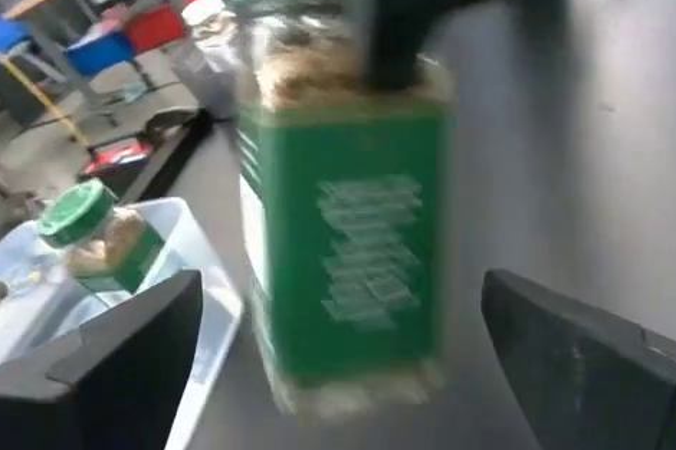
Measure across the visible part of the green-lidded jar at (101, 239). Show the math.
Actual size ≈ 4.9 cm
Endpoints: (69, 272), (131, 210)
Size in pixels = √((131 − 69)² + (272 − 210)²) = 88 px
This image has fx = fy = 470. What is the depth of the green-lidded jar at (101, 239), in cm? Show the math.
Distance = focal length × actual size ÷ size in pixels = 470 × 4.9 ÷ 88 = 26.2 cm
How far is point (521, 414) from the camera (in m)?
0.189
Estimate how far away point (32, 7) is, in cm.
316.7
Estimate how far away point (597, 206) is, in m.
0.241
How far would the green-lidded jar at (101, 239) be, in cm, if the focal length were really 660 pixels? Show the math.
Distance = focal length × actual size ÷ size in pixels = 660 × 4.9 ÷ 88 = 36.8 cm
